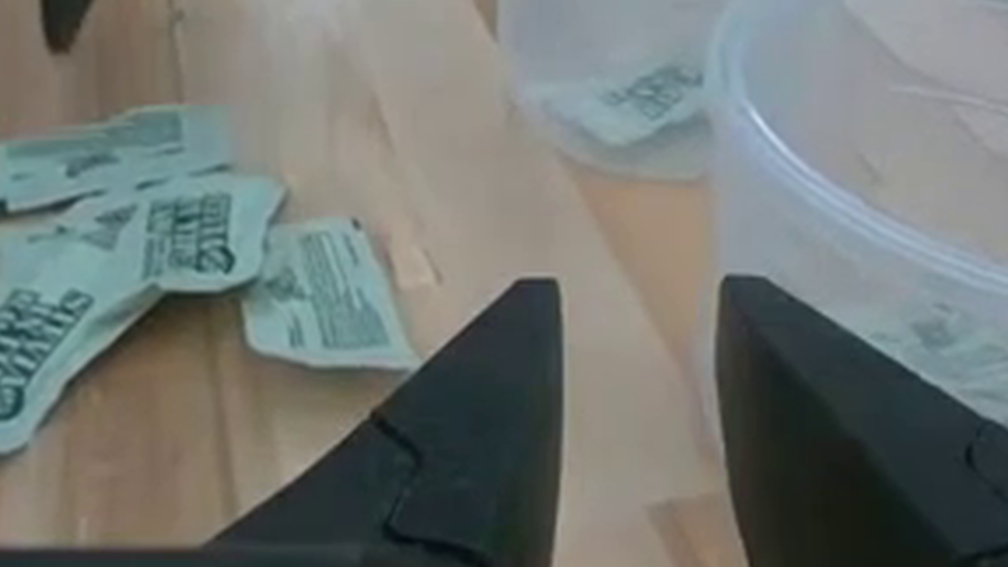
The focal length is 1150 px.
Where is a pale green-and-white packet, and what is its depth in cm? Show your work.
Position in the image: (323, 323)
Edges: (246, 295), (393, 295)
Size in pixels = 393 - 246 = 147 px
True size: about 3.3 cm
Depth = focal length * true size / size in pixels = 1150 * 3.3 / 147 = 25.8 cm
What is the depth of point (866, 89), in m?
0.238
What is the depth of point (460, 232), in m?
0.292
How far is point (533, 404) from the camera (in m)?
0.080
